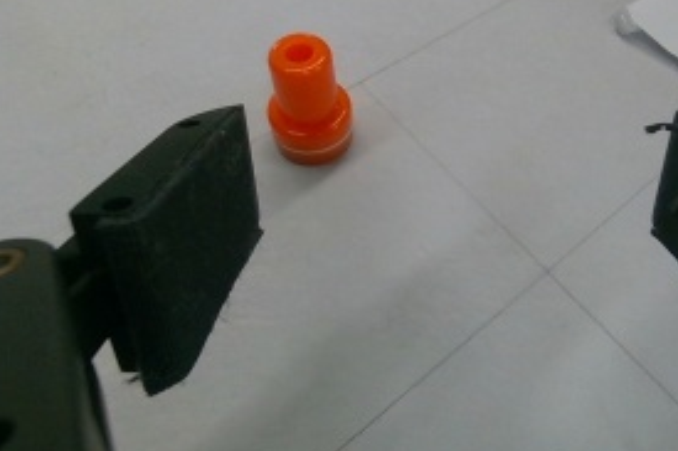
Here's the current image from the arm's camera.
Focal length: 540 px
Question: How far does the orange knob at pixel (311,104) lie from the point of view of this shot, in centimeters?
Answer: approx. 15.1 cm

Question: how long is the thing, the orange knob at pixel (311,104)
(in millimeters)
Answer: approx. 38 mm

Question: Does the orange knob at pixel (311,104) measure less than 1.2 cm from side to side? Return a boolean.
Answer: false

